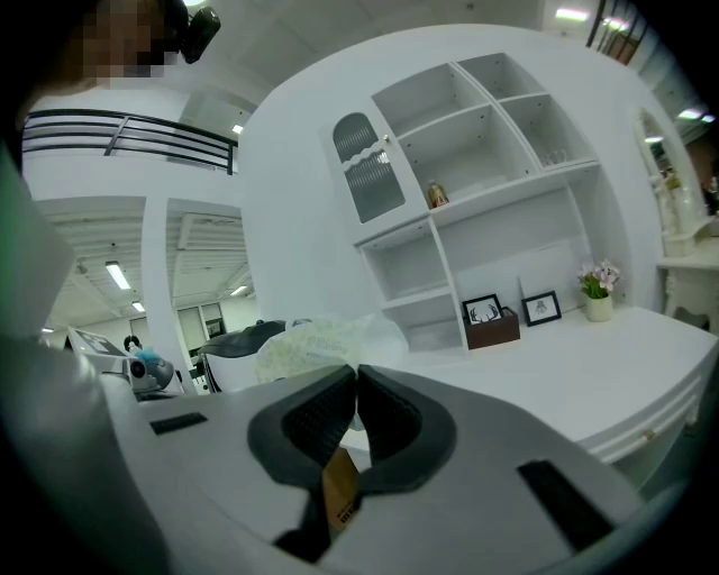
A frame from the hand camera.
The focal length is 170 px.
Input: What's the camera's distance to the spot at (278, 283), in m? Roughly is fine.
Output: ~1.34 meters.
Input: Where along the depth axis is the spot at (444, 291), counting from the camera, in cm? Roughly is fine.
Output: ~52 centimeters.
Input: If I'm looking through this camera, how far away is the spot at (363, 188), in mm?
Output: ~594 millimeters.
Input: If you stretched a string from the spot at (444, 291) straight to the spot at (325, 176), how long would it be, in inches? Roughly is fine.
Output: ~40 inches.
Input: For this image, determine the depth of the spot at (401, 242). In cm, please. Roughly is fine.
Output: ~74 centimeters.
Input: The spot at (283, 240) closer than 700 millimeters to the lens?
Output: No.
